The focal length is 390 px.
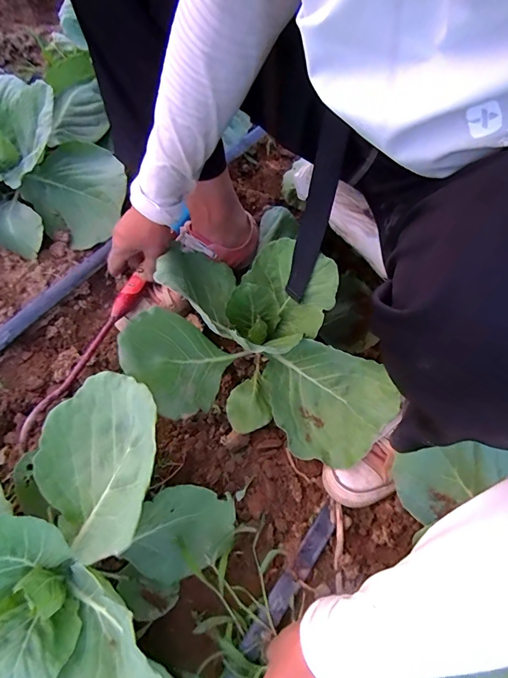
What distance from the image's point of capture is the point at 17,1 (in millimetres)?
1066

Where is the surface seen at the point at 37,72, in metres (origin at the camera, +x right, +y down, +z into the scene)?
(-0.575, -0.707, 1.032)

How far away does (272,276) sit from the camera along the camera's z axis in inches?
19.83

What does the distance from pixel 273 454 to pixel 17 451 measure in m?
0.32

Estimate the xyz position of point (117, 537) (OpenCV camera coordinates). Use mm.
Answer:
(-118, 171, 335)

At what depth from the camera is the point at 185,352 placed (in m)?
0.48

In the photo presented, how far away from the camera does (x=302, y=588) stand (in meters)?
0.40

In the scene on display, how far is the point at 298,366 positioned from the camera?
1.645ft

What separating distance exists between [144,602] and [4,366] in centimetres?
34.0

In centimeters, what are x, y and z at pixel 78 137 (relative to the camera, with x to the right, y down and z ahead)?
(-27.1, -31.2, 60.1)

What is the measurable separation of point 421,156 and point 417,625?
0.932 feet

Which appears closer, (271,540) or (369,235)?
(271,540)

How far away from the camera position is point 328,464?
45.6 centimetres

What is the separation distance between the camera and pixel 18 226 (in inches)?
22.51

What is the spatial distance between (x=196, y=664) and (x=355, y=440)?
0.30 m

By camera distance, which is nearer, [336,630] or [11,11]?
[336,630]

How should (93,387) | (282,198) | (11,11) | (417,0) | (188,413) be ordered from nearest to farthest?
(417,0) → (93,387) → (188,413) → (282,198) → (11,11)

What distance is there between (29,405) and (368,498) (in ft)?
1.44

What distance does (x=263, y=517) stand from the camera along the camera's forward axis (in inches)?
18.19

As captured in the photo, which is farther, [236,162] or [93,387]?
[236,162]

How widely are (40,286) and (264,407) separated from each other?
0.36 meters

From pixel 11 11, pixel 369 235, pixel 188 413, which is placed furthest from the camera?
pixel 11 11

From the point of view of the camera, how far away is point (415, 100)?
0.617ft
